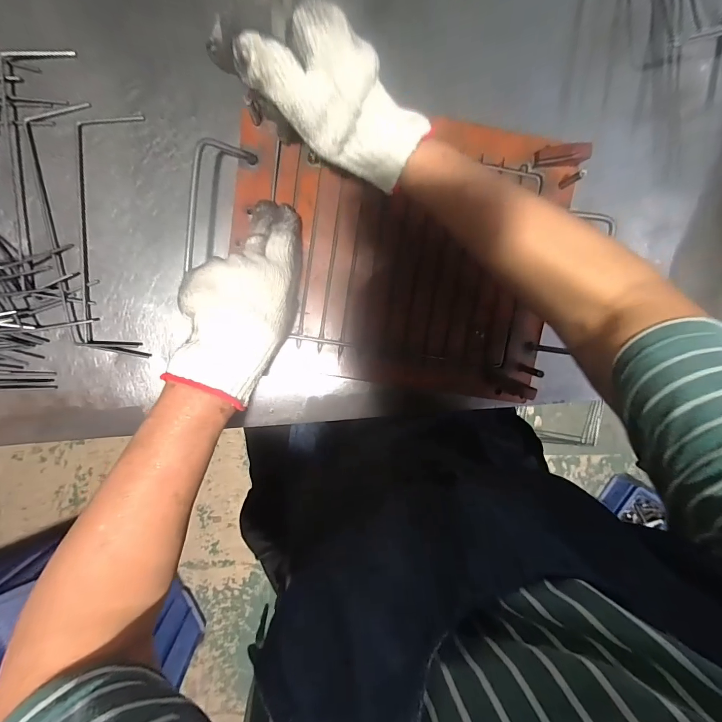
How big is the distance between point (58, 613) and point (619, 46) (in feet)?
2.036

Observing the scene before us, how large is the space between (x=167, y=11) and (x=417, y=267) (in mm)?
307

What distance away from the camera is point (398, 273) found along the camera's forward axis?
0.347 meters

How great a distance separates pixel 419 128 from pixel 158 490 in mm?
302

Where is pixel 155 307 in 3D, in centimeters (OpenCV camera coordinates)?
(-19.5, -5.1, 35.0)

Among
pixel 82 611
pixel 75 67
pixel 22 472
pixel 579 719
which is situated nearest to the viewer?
pixel 579 719

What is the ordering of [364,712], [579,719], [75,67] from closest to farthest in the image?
[579,719], [364,712], [75,67]

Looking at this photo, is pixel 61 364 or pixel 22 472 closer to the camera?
pixel 61 364

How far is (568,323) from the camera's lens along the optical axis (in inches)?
11.08

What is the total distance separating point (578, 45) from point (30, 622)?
60.2 cm

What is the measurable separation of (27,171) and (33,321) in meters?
0.131

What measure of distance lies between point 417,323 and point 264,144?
0.209 meters

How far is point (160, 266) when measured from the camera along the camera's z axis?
34.6 centimetres

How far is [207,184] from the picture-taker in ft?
1.098

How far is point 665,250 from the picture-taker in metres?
0.375

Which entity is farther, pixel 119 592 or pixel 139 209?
pixel 139 209

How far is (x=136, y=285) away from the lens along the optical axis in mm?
346

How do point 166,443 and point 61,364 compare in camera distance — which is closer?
point 166,443

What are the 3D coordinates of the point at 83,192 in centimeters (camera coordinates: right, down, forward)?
(-24.7, -15.0, 32.8)

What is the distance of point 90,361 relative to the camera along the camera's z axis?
0.351 metres

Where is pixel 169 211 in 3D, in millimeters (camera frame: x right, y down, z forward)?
(-176, -137, 338)

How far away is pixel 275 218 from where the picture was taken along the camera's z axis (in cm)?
31.4

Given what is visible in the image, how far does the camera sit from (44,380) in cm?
35.1
